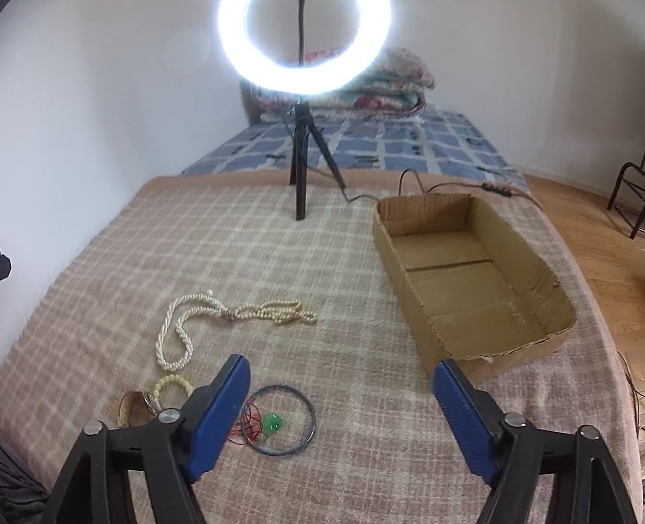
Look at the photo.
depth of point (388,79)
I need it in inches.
Its depth is about 37.8 inches.
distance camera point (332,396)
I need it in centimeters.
It's 24.8 centimeters away.
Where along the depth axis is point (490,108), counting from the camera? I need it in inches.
Depth: 50.3 inches.
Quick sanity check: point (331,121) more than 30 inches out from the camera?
yes
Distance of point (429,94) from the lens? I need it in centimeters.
Looks like 134.6 centimeters.
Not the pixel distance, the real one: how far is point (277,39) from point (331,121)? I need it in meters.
About 0.752 meters, straight-line.
